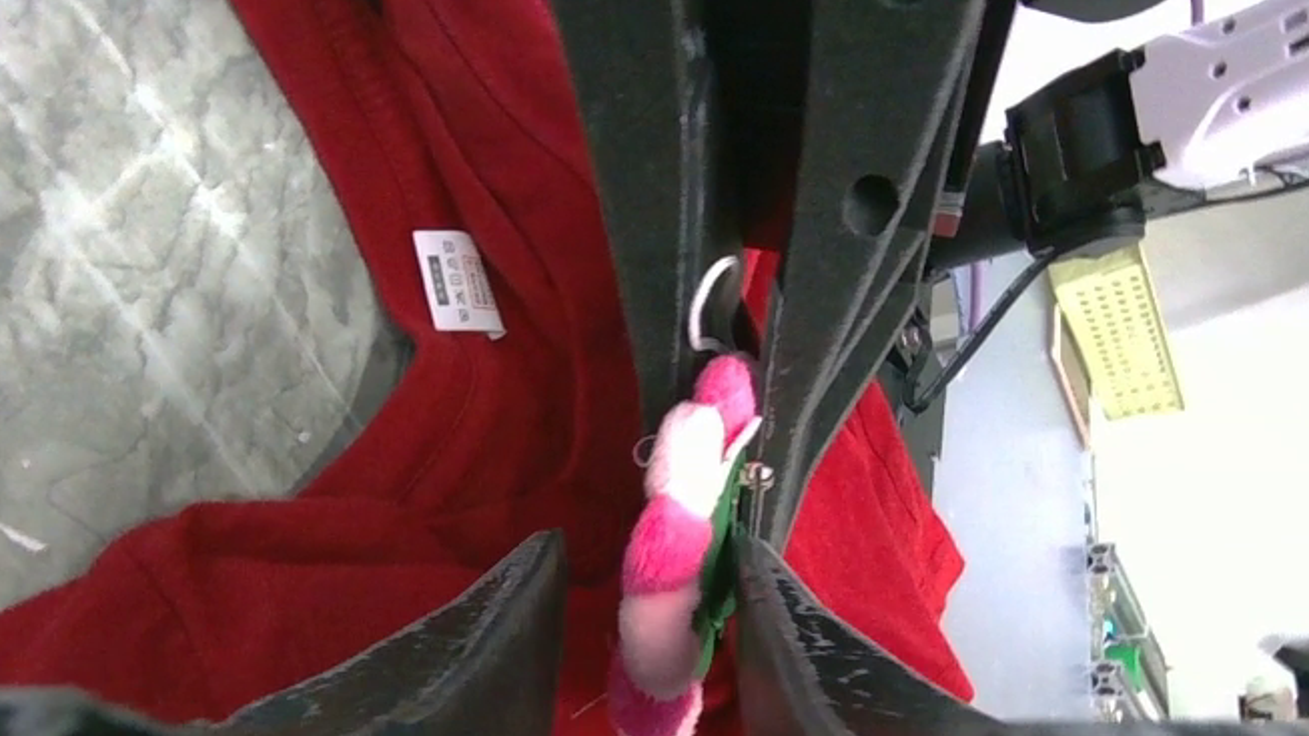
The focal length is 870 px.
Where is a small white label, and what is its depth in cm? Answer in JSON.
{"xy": [454, 275], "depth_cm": 21.1}
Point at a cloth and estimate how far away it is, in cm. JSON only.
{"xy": [235, 596], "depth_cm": 15.0}
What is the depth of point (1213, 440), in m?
1.065
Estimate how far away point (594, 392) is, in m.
0.218
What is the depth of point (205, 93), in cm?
17.6
